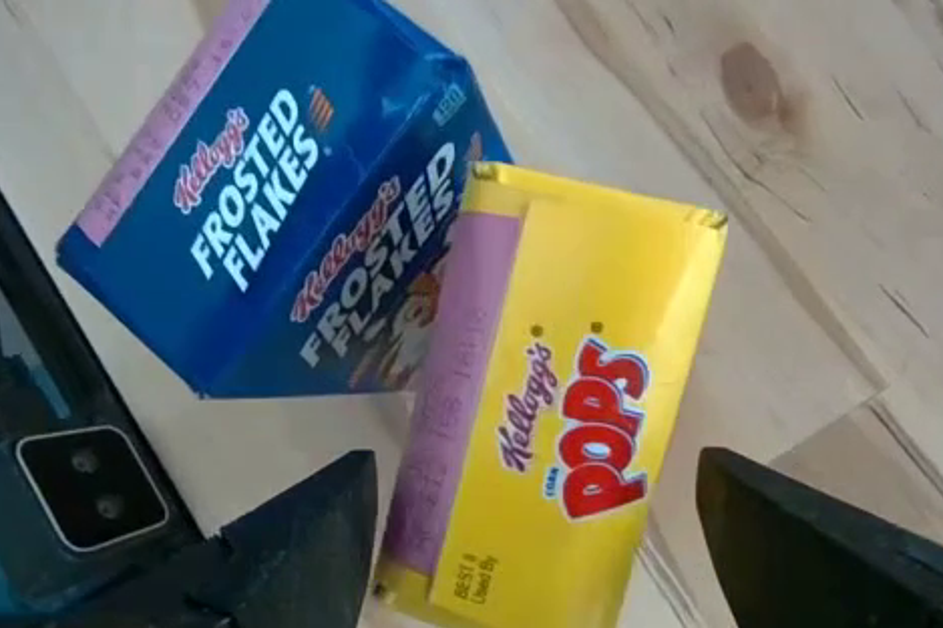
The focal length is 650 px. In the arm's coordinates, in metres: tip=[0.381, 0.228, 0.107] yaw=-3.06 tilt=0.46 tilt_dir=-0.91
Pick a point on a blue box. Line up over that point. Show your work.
Blue box: pixel (280, 212)
Where the gripper would land: (545, 473)
Error right in the picture ≈ -0.041 m
Error up in the picture ≈ 0.042 m
Picture right, in the arm's axes = (cos(yaw), sin(yaw)) = (cos(-3.06), sin(-3.06)) = (-0.997, -0.082)
Picture up, in the arm's axes = (-sin(yaw), cos(yaw)) = (0.082, -0.997)
Move = error right · picture right + error up · picture up = -0.041 · (-0.997, -0.082) + 0.042 · (0.082, -0.997) = (0.044, -0.039) m
Goal = tip + move = (0.381, 0.228) + (0.044, -0.039) = (0.425, 0.189) m
Distance to move = √(0.044² + (-0.039)²) = 0.059 m
Lined up before moving (within 0.02 m)? 0.059 ≥ 0.02, so no
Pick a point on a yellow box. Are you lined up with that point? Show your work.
Yellow box: pixel (543, 411)
Where the gripper would land: (545, 473)
Error right in the picture ≈ 0.003 m
Error up in the picture ≈ 0.011 m
Picture right, in the arm's axes = (cos(yaw), sin(yaw)) = (cos(-3.06), sin(-3.06)) = (-0.997, -0.082)
Picture up, in the arm's axes = (-sin(yaw), cos(yaw)) = (0.082, -0.997)
Move = error right · picture right + error up · picture up = 0.003 · (-0.997, -0.082) + 0.011 · (0.082, -0.997) = (-0.002, -0.011) m
Goal = tip + move = (0.381, 0.228) + (-0.002, -0.011) = (0.379, 0.217) m
Distance to move = √((-0.002)² + (-0.011)²) = 0.011 m
Lined up (within 0.02 m)? 0.011 < 0.02, so yes
